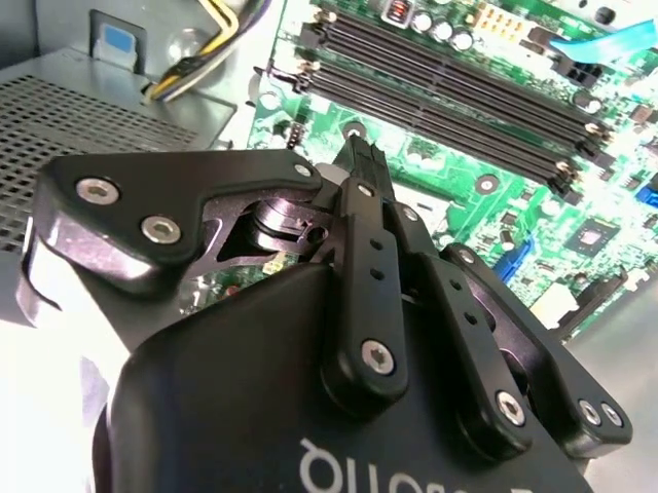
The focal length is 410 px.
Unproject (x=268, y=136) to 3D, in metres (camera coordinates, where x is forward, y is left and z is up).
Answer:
(0.205, 0.029, 0.055)

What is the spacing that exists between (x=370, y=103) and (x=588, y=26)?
3.69 inches

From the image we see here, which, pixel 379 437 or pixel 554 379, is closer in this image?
pixel 379 437

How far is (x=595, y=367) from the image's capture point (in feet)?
0.957

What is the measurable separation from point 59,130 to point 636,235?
0.282m

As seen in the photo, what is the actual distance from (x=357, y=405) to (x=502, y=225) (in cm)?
19.0

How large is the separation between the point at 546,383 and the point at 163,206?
98mm

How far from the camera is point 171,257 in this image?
0.236 ft

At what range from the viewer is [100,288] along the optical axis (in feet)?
0.234

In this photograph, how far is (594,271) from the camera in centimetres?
24.2

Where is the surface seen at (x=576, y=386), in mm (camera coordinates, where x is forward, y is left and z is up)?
(97, -60, -34)

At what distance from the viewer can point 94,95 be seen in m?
0.168

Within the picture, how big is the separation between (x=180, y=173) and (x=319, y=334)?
4.7cm

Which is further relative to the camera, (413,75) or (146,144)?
(413,75)

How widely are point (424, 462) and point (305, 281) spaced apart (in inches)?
1.63

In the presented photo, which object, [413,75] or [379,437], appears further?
[413,75]

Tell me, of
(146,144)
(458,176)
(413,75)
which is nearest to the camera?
(146,144)

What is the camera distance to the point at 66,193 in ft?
0.230

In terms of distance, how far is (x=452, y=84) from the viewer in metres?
0.179

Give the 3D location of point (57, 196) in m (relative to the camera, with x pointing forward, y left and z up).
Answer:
(0.069, 0.046, 0.008)

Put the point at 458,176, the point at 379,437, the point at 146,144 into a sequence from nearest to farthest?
the point at 379,437, the point at 146,144, the point at 458,176

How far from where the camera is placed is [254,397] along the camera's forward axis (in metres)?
0.062

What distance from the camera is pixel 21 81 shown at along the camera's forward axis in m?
0.156
